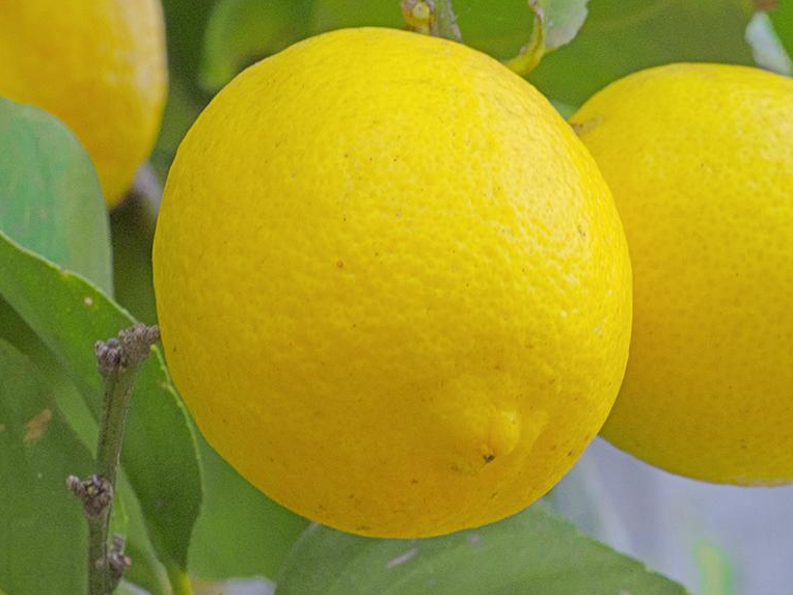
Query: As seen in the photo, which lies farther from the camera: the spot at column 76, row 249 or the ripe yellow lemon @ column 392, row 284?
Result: The spot at column 76, row 249.
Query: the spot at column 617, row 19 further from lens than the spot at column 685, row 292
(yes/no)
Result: Yes.
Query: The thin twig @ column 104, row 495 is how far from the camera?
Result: 0.282 m.
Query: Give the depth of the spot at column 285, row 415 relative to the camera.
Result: 0.270 m.
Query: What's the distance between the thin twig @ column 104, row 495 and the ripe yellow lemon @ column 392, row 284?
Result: 0.052 m.
